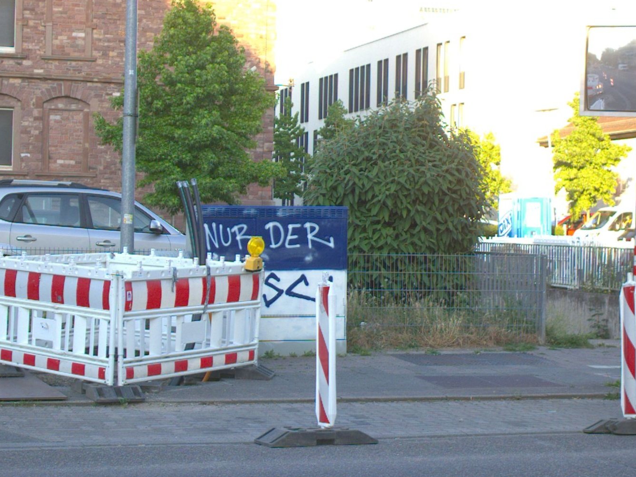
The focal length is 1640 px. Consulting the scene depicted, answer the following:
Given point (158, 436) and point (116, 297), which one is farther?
point (116, 297)

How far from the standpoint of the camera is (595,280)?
33190 millimetres

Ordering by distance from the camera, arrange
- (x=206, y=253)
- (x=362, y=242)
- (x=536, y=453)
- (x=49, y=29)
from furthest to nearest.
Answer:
(x=49, y=29)
(x=362, y=242)
(x=206, y=253)
(x=536, y=453)

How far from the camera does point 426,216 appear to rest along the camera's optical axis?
20.4 m

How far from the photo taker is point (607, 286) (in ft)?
106

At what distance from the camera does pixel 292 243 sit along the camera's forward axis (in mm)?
17684

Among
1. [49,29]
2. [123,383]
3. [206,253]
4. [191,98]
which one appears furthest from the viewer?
[49,29]

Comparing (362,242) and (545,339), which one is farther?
(362,242)

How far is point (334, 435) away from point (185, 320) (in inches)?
221

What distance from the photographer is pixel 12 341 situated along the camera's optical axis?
15148mm

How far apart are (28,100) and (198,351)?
132 ft

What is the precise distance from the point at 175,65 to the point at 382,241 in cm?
2803

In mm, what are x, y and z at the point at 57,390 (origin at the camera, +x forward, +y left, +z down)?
(13696, 2184, 1264)

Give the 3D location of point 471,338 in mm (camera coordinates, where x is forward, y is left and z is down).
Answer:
(18775, -1750, 1136)

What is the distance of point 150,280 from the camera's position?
14.2 meters

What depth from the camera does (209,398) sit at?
14.0 metres

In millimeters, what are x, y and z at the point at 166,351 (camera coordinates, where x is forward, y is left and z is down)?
(14346, 1328, 981)

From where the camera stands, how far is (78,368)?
47.3 feet

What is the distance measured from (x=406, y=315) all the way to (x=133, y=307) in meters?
5.62

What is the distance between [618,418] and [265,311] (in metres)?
4.06

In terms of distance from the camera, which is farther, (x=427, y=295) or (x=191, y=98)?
(x=191, y=98)

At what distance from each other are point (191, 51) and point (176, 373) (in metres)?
32.6

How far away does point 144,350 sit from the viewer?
46.3 ft
